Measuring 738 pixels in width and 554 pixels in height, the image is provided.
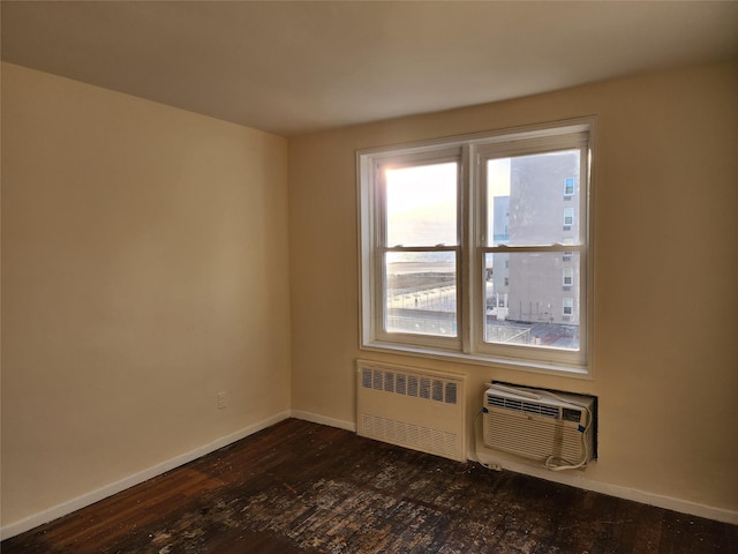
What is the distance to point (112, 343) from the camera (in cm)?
279

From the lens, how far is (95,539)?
2.35 m

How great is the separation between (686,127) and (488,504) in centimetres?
235

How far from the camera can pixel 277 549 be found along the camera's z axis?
89.5 inches

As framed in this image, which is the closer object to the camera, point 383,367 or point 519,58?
point 519,58

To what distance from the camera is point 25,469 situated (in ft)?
7.92

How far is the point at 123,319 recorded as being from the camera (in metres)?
2.84

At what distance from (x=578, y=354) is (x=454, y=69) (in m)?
1.89

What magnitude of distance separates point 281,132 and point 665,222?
9.18 feet

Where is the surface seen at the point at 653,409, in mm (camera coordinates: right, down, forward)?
(1614, 749, 2615)

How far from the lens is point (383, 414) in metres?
3.56

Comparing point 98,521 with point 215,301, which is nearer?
point 98,521

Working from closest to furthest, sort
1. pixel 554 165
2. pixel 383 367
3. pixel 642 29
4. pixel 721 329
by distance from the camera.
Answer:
pixel 642 29
pixel 721 329
pixel 554 165
pixel 383 367

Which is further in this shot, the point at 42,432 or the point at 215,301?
the point at 215,301

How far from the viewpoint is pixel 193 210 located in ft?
10.6

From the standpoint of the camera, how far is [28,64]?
7.64 ft

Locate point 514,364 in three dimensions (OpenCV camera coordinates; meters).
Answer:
(0.96, 0.58, 3.04)

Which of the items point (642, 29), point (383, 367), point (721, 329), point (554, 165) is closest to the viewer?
point (642, 29)

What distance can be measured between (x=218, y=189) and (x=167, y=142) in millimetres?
488

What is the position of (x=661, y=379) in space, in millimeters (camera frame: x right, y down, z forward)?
(1642, 573, 2588)

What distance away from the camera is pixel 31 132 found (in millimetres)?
2398

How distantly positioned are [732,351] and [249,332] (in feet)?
10.3

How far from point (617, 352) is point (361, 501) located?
1737 mm
